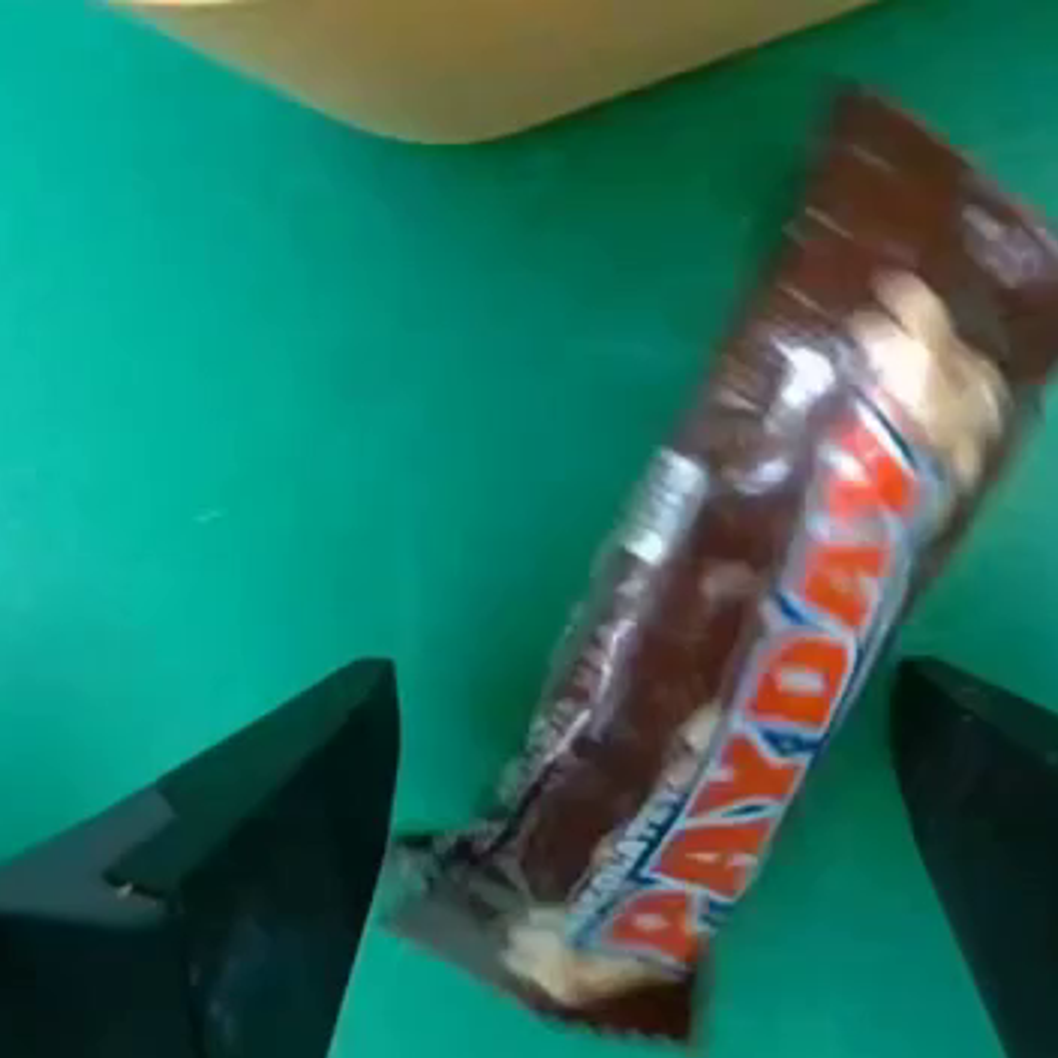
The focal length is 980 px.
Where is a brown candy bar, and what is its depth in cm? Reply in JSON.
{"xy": [930, 302], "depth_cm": 8.6}
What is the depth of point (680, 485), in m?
0.09
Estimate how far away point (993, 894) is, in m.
0.09
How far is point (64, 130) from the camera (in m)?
0.12
